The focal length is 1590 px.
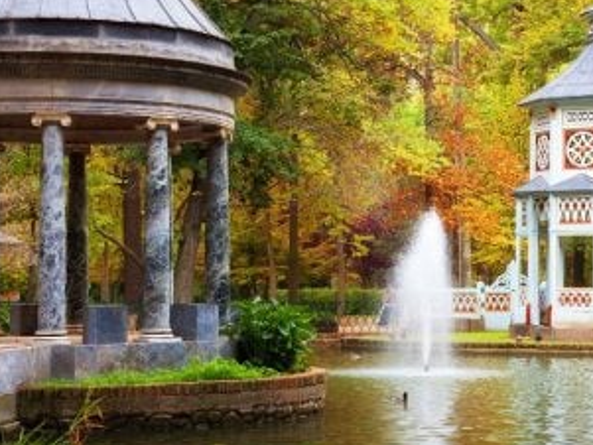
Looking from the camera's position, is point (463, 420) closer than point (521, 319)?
Yes

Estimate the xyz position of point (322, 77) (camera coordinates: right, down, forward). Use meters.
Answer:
(0.56, -3.18, 34.95)

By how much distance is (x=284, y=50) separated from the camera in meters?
33.1

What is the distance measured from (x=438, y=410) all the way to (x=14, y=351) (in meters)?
5.83

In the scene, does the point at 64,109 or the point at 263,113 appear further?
the point at 263,113

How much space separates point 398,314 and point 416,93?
15582 millimetres

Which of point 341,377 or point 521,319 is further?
point 521,319

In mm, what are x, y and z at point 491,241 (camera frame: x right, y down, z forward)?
(6143, 597, 49906)

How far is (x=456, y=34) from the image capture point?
4731 cm

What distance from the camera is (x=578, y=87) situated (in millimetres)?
41556

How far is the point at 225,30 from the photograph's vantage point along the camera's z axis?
108 feet

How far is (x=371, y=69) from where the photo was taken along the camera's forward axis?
36.4 m

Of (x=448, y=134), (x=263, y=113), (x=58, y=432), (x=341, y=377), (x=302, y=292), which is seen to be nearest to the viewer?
(x=58, y=432)

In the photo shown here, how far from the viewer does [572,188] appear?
41063 millimetres

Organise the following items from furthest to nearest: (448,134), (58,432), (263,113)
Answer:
(448,134), (263,113), (58,432)

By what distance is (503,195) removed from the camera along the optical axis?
5027 centimetres

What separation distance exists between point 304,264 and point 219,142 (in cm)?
3918

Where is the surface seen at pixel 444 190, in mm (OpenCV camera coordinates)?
(4824, -1059, 51806)

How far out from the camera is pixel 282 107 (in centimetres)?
3575

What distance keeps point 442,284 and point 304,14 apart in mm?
15174

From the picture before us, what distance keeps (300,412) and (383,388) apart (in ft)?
16.9

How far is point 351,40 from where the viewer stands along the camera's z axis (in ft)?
116

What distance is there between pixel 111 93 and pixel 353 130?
15447 mm
